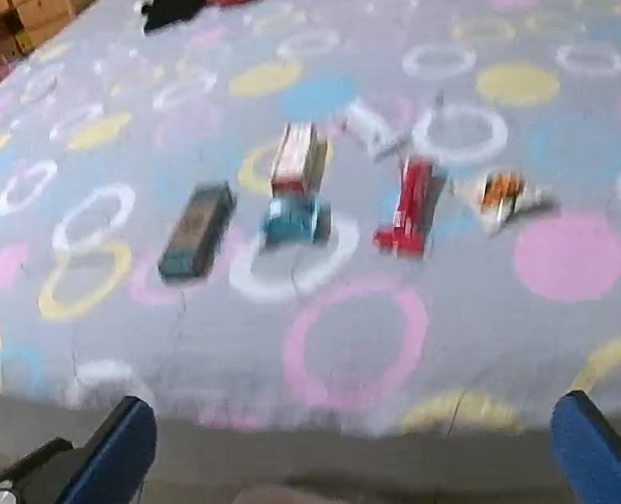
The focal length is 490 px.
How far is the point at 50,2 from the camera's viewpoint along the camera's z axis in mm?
1664

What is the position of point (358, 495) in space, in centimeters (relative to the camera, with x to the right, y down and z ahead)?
(4.8, 26.2, 48.4)

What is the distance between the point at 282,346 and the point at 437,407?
11.8 cm

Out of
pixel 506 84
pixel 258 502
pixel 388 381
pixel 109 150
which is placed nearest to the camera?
pixel 388 381

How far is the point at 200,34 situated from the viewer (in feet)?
3.134

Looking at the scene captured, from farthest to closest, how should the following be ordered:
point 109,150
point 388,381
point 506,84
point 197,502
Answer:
point 197,502
point 109,150
point 506,84
point 388,381

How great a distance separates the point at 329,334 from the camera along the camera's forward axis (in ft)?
1.143

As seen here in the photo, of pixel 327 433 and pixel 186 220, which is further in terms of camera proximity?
pixel 186 220

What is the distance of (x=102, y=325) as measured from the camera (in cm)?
40.4

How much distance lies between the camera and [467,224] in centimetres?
39.6

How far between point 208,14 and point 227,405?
39.62 inches

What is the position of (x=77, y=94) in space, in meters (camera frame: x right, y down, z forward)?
(-0.477, -0.318, 0.884)

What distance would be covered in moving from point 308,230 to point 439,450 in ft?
0.678

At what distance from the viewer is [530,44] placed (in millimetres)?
627

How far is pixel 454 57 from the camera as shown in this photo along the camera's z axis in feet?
2.076

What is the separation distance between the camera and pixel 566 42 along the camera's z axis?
2.022ft

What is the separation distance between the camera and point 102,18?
1393 millimetres

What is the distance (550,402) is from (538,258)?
116 mm

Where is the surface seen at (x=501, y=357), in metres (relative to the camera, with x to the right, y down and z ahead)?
(0.127, 0.070, 0.307)

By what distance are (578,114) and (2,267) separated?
0.693 metres

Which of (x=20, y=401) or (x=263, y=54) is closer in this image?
(x=20, y=401)

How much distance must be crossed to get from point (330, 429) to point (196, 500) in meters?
0.527

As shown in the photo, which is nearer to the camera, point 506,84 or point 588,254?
point 588,254
